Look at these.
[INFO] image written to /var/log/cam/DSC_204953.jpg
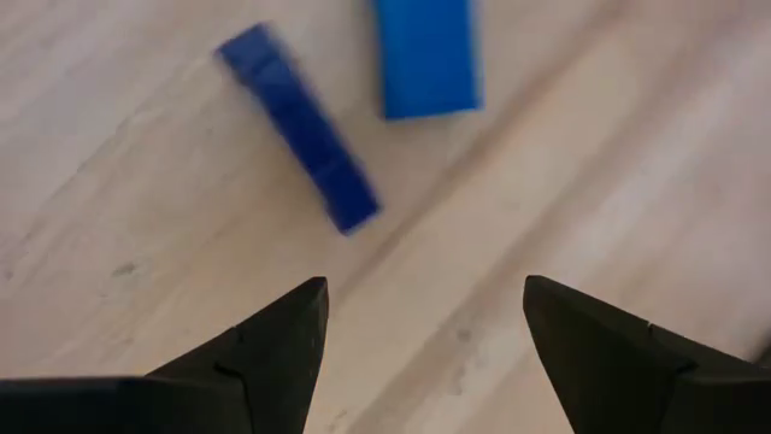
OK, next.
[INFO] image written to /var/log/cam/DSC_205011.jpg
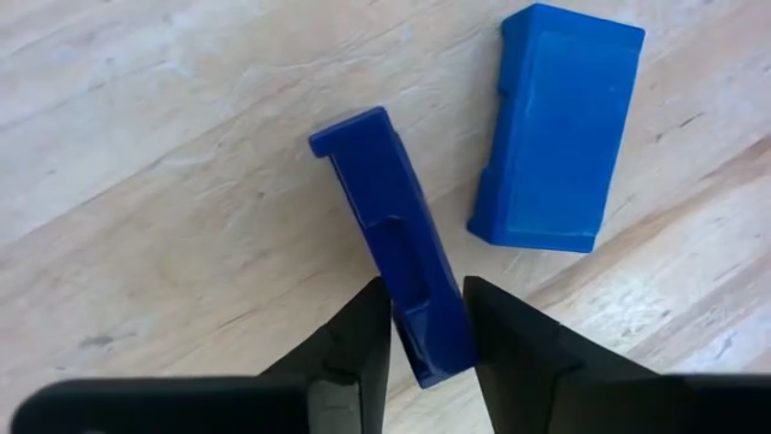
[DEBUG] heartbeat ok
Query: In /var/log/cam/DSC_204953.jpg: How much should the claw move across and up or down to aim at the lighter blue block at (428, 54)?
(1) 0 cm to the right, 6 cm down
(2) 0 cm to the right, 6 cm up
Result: (2)
